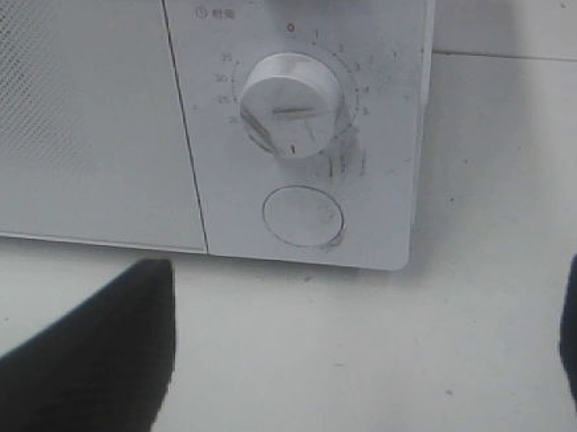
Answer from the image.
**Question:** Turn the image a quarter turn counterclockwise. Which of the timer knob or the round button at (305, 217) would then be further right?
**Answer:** the round button

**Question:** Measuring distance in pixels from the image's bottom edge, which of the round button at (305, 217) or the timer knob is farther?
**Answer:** the timer knob

